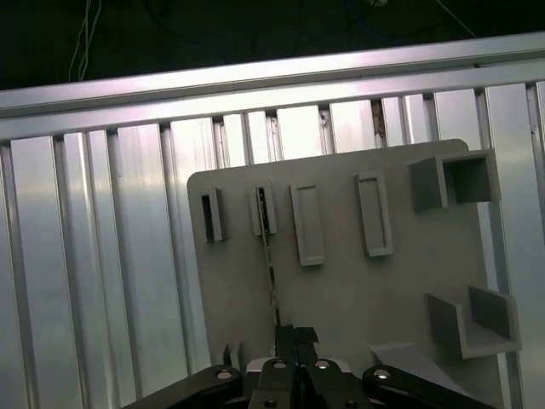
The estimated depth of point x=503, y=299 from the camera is 210 mm.
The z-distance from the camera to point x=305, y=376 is 115 mm.
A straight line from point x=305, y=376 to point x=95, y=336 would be 198 mm long.
